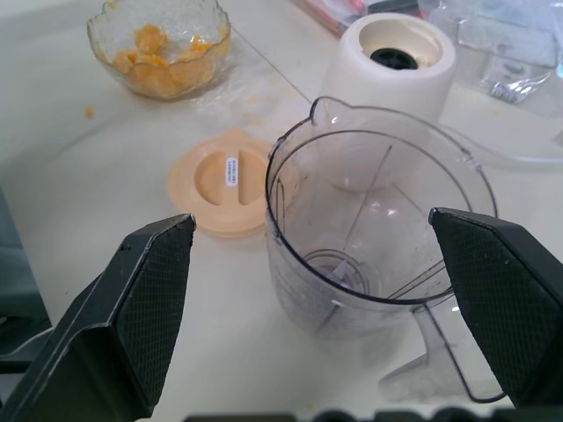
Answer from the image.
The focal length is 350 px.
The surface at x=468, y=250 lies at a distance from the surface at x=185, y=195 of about 12.1 inches.
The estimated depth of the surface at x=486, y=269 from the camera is 3.0 inches.
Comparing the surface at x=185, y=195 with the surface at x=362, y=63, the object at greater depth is the surface at x=185, y=195.
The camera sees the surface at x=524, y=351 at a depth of 2.6 inches.
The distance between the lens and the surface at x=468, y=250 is 3.3 inches.
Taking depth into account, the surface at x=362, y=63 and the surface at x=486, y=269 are 10.8 inches apart.
